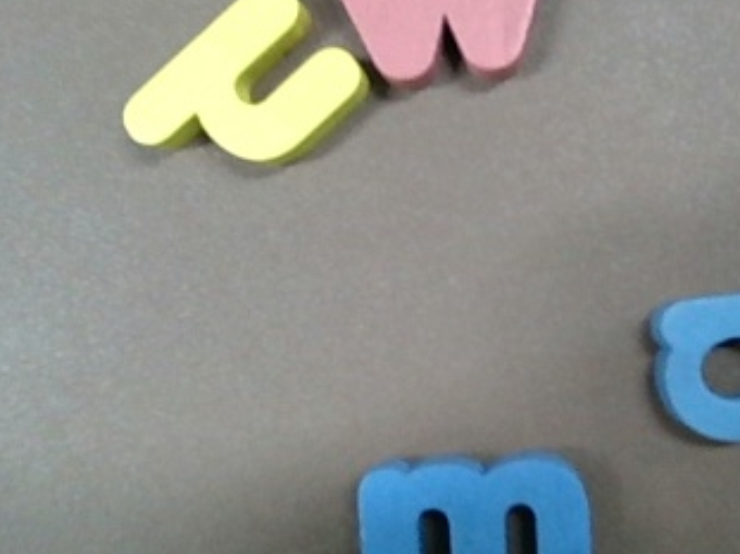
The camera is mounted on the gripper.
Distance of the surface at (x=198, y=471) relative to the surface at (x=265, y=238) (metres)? 0.040 m
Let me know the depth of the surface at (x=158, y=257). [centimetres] 16.0 cm
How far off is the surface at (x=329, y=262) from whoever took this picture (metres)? 0.156 m
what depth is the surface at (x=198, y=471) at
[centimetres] 15.9 cm
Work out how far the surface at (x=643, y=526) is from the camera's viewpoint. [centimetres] 14.8 cm
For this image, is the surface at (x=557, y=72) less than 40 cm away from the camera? Yes
